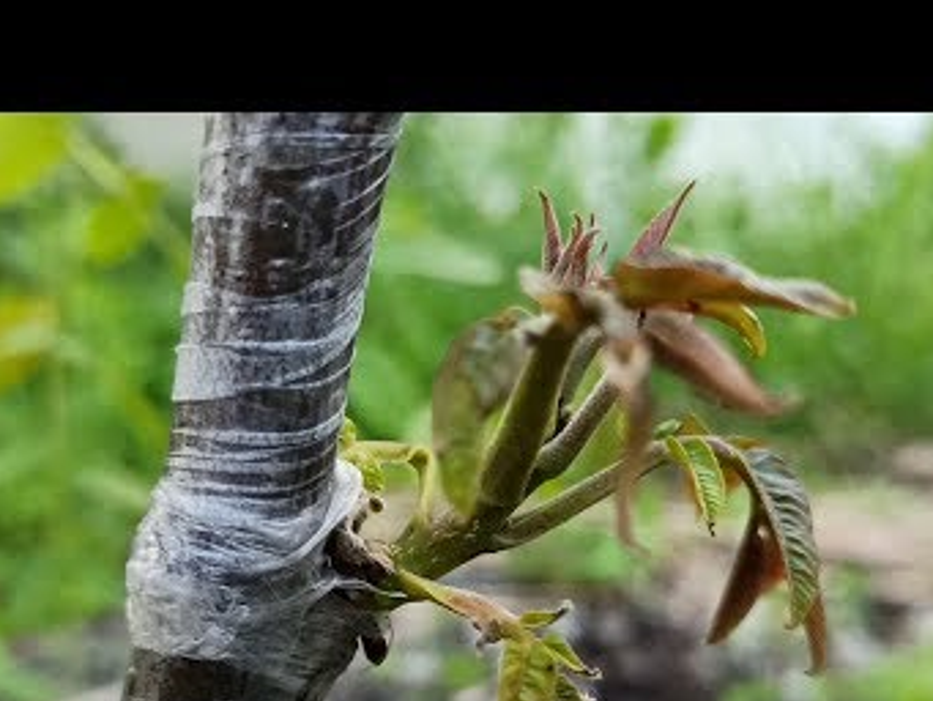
(1) Which one is closer up, the sunlit leaf at 715,286 or the grafted tree at 305,469? Reply in plain English.
Solution: I'd say the sunlit leaf.
